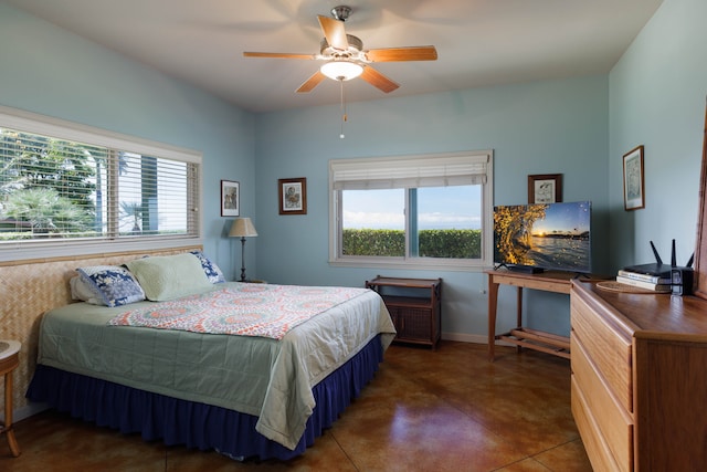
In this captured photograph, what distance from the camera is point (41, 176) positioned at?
8.77 feet

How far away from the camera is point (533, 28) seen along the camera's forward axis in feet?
9.06

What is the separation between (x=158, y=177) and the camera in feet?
11.8

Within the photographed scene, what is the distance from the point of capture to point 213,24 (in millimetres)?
2721

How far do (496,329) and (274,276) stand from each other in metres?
2.68

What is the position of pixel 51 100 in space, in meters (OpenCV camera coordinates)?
(-2.11, -0.95, 2.70)

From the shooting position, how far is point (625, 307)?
1455 mm

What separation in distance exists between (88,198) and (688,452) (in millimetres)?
3673

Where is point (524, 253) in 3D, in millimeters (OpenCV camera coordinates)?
(1534, 159, 3473)

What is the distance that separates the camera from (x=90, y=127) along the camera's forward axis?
2.94m

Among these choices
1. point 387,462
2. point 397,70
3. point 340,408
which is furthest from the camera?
point 397,70

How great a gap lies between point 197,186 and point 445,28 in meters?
2.79

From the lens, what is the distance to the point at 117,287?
108 inches

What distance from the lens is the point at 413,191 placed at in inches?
172

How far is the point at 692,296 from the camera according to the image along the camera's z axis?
5.41 ft

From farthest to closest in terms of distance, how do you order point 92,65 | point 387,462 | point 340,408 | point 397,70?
point 397,70 → point 92,65 → point 340,408 → point 387,462

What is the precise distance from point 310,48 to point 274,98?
4.56 feet

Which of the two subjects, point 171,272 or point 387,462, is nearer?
point 387,462

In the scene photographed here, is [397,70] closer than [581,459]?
No

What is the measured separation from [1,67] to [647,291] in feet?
12.6

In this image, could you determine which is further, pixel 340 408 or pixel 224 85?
pixel 224 85

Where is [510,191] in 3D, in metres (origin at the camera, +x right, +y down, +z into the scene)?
(1.61, -0.45, 3.94)

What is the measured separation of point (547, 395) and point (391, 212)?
7.81ft
